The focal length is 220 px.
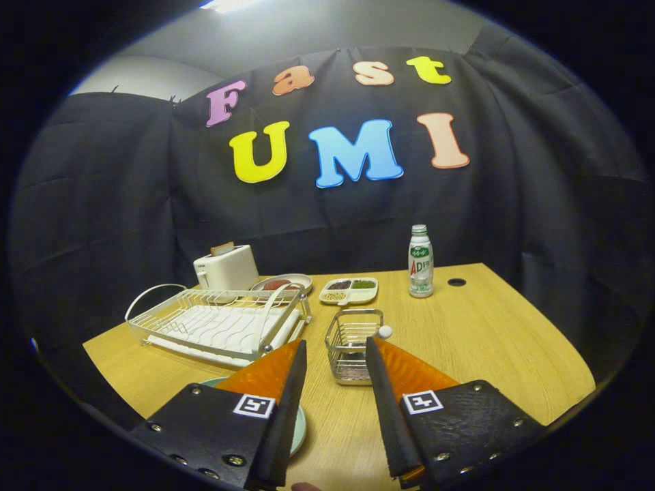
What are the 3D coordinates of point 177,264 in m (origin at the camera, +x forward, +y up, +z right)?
(1.036, -0.113, -0.836)

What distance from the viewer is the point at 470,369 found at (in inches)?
8.78

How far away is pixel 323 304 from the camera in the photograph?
0.565m

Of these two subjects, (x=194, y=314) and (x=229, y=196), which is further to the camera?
(x=229, y=196)

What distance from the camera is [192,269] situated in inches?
41.36

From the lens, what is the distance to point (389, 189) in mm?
792

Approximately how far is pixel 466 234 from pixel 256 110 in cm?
109.8

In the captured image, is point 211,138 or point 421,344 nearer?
point 421,344

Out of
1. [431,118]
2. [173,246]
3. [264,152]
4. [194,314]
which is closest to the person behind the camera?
[194,314]

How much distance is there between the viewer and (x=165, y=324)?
44.6 cm

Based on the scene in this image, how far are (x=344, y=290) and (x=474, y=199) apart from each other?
2.110ft

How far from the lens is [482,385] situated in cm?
5.8

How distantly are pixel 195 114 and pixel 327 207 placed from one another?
3.338ft

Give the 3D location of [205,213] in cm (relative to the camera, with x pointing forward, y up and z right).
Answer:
(96.7, 18.2, -59.3)

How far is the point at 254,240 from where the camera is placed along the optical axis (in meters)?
0.943

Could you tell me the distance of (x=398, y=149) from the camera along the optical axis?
74.9 centimetres

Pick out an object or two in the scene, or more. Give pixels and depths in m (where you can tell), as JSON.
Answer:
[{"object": "wooden table", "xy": [493, 340], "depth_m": 0.267}, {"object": "white wire dish rack", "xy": [214, 321]}, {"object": "white toaster", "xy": [226, 266], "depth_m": 0.643}, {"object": "small wire basket", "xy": [352, 340]}, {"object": "pale green plate", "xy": [299, 424]}, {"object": "bottle", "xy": [421, 262], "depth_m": 0.491}]

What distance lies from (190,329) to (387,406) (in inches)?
21.16
